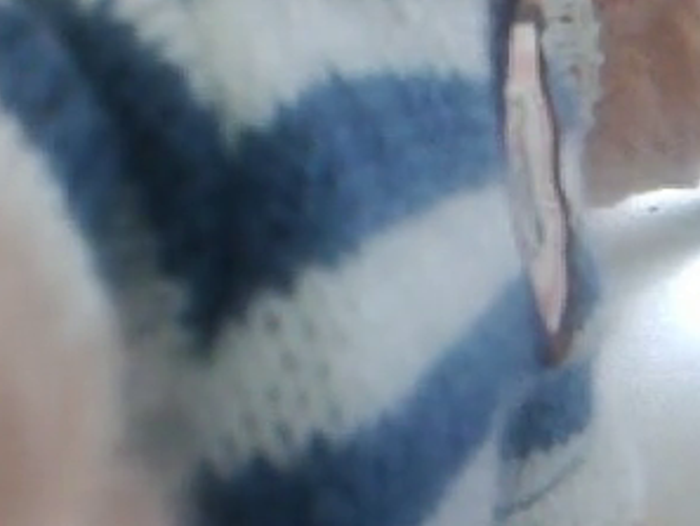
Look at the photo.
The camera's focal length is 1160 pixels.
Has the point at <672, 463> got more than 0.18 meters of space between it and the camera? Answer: Yes
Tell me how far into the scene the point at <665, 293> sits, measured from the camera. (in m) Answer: 0.365 meters
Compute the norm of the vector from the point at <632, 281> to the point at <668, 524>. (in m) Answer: 0.071 meters
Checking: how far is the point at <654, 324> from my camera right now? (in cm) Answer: 35.6 centimeters
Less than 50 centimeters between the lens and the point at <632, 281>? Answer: Yes
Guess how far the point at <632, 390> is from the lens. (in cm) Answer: 34.3 centimeters
